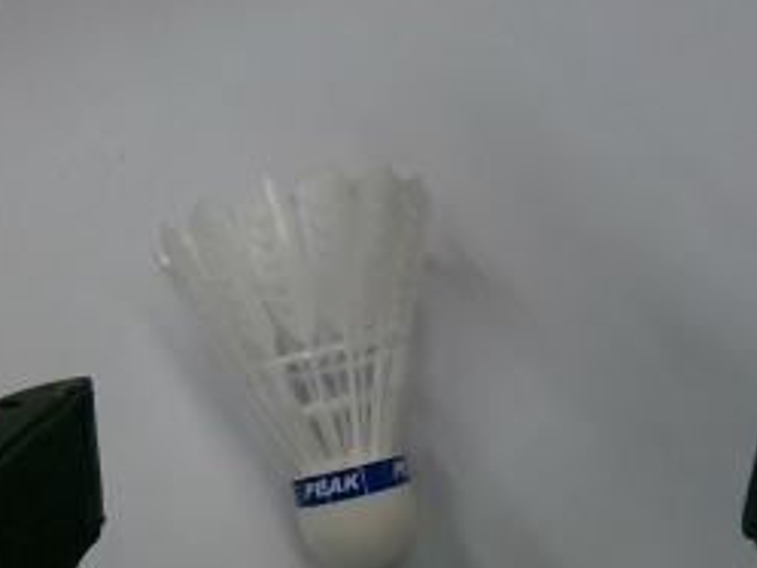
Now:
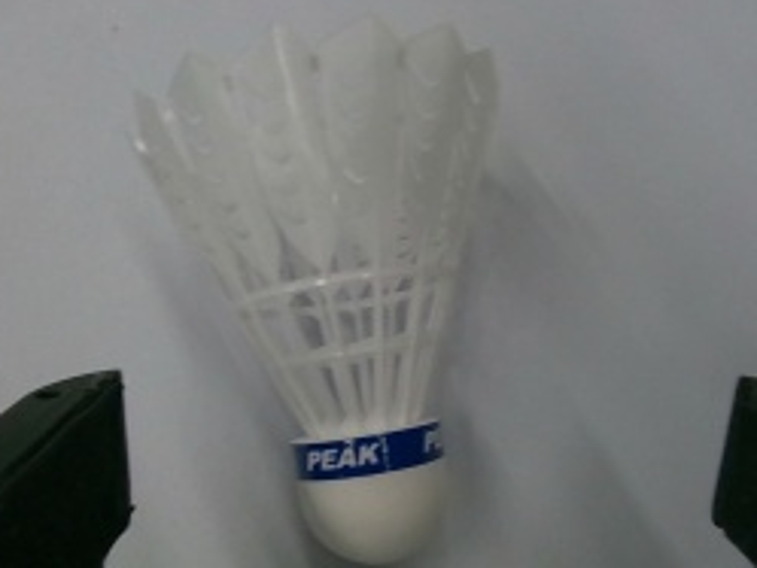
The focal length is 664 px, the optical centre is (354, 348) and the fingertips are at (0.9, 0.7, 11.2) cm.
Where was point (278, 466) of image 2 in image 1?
[280, 503]
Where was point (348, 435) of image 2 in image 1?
[334, 469]
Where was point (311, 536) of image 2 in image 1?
[310, 553]
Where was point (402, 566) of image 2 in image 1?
out of view
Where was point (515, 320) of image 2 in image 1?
[463, 370]
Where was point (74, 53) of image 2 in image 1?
[89, 177]
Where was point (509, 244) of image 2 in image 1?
[453, 312]
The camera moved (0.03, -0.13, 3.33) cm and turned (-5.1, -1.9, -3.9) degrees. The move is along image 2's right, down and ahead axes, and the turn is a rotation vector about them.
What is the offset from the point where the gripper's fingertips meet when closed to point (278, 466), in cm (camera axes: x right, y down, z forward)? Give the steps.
Match in image 1: (280, 503)
Lens distortion: small
Without the rotation = (280, 503) rotated by (5.1, 1.9, 3.9) degrees = (295, 437)
Disparity in y = 437 − 466 = -29 px
Pixels from centre = 437 − 348 = 89 px
Depth = (focal length × move down − pixels from centre × move ahead) ÷ disparity = (664 × (-0.13) − 89 × 3.33) ÷ (-29) = (-86.32 − 296.37) ÷ (-29) = -382.69 ÷ (-29) = 13.2 cm
Right of the camera = (x − centre x) × depth ÷ focal length = (278 − 354) × 13.2 ÷ 664 = -1.5 cm
Down from the camera = (y − centre y) × depth ÷ focal length = (466 − 348) × 13.2 ÷ 664 = 2.3 cm
From the fingertips = (right, down, depth) − fingertips = (-1.5, 2.3, 13.2) − (0.9, 0.7, 11.2) = (-2.4, 1.6, 2.0) cm
Is that point where the fingertips would close? no
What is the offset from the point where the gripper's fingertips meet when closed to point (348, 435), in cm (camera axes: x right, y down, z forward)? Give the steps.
Match in image 1: (334, 469)
Lens distortion: small
Without the rotation = (334, 469) rotated by (5.1, 1.9, 3.9) degrees = (350, 408)
Disparity in y = 408 − 435 = -27 px
Pixels from centre = 408 − 348 = 60 px
Depth = (focal length × move down − pixels from centre × move ahead) ÷ disparity = (664 × (-0.13) − 60 × 3.33) ÷ (-27) = (-86.32 − 199.8) ÷ (-27) = -286.12 ÷ (-27) = 10.6 cm
Right of the camera = (x − centre x) × depth ÷ focal length = (348 − 354) × 10.6 ÷ 664 = -0.1 cm
Down from the camera = (y − centre y) × depth ÷ focal length = (435 − 348) × 10.6 ÷ 664 = 1.4 cm
From the fingertips = (right, down, depth) − fingertips = (-0.1, 1.4, 10.6) − (0.9, 0.7, 11.2) = (-1.0, 0.7, -0.6) cm
Is that point where the fingertips would close? yes
